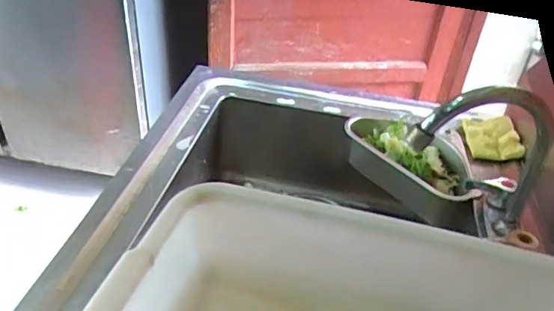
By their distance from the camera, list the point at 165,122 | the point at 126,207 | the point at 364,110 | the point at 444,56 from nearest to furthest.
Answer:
1. the point at 126,207
2. the point at 165,122
3. the point at 364,110
4. the point at 444,56

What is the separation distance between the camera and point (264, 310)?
45.9 centimetres

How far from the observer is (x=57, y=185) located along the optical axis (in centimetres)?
162.7

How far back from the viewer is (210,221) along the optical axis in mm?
456

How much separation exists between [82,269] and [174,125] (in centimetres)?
25.5

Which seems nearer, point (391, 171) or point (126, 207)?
point (126, 207)

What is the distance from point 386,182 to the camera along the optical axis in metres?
0.759

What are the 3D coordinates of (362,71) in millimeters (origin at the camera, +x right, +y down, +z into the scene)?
(273, -268, 1492)

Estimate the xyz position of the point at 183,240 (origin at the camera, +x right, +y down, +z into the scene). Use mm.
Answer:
(-90, 81, 448)

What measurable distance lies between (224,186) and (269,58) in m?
1.070

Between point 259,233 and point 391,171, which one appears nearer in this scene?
point 259,233

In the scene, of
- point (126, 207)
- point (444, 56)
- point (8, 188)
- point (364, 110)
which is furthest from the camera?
point (8, 188)

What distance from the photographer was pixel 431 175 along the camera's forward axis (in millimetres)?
703

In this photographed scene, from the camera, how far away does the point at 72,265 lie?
49.4 cm

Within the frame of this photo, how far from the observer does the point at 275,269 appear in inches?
18.38

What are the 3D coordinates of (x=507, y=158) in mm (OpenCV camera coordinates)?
(346, 5, 701)

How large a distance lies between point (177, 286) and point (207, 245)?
0.048m

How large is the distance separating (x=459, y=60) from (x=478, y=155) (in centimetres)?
91.2

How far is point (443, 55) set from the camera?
1.483 m

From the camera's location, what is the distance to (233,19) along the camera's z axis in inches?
46.94

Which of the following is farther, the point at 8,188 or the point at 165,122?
the point at 8,188

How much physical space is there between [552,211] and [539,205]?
1.7cm

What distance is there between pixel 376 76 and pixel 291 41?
31.0 centimetres
